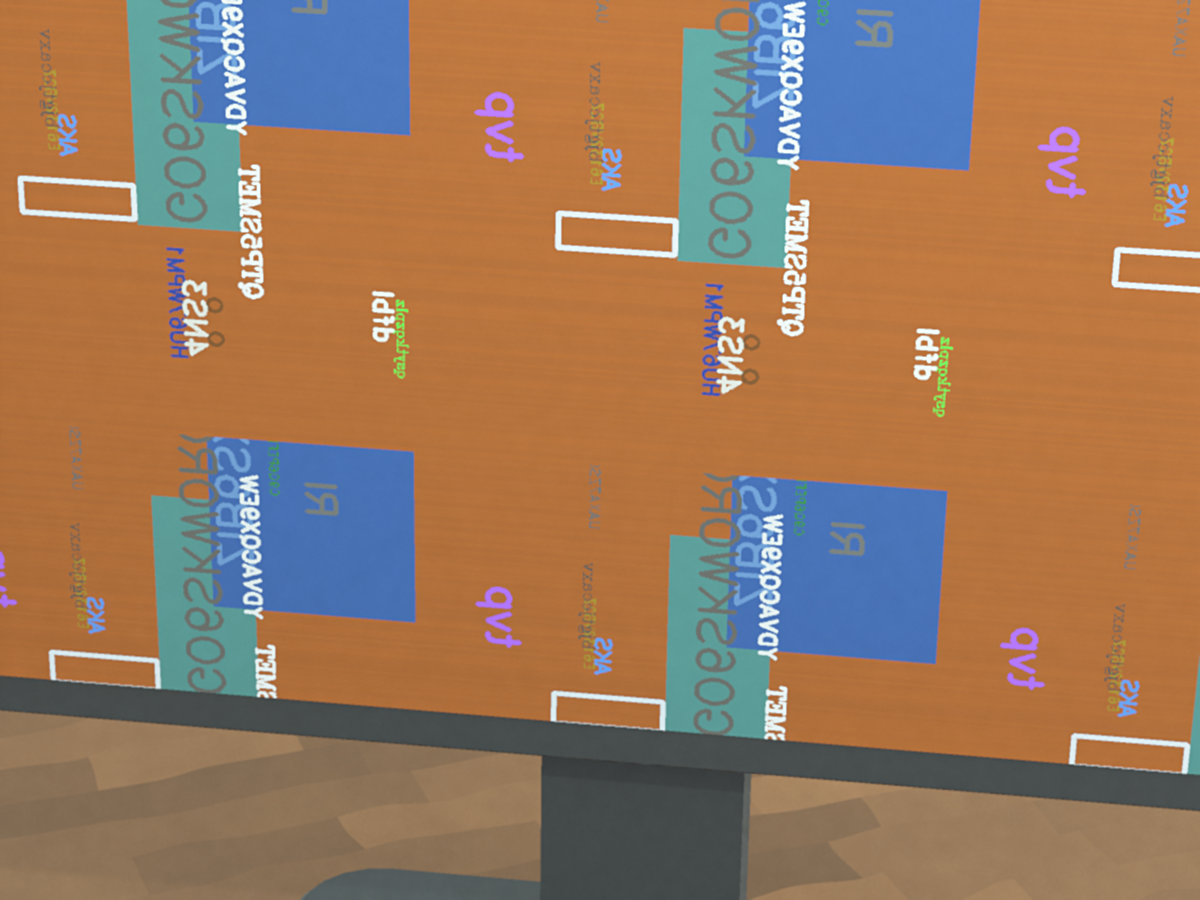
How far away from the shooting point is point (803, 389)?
0.84 m

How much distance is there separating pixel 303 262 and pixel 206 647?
0.12 metres

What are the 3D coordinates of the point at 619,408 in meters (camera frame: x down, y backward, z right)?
(-0.010, -0.847, 0.005)

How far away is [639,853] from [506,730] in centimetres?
5.5

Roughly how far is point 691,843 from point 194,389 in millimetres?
185

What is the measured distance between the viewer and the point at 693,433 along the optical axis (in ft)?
2.78

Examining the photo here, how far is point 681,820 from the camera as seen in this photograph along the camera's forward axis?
0.91m

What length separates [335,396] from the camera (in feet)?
2.81

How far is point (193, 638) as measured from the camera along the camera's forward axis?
2.933 feet

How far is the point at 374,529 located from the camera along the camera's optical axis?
0.87 meters

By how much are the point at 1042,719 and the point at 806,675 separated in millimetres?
62

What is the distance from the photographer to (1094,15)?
78.6 cm

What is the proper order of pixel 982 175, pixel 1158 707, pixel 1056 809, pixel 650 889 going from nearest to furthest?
1. pixel 982 175
2. pixel 1158 707
3. pixel 650 889
4. pixel 1056 809

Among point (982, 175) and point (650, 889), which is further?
point (650, 889)

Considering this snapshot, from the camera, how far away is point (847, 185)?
2.666 ft

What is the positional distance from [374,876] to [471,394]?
0.22m

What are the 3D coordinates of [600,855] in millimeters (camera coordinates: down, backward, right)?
(111, -918, 0)

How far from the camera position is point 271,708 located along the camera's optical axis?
90.1 cm

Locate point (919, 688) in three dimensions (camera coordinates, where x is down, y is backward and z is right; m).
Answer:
(0.062, -0.871, 0.083)

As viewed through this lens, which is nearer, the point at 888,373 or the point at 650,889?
the point at 888,373

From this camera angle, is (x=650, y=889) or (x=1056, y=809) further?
(x=1056, y=809)

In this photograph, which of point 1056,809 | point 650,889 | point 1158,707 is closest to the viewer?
point 1158,707

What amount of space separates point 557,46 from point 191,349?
5.02 inches
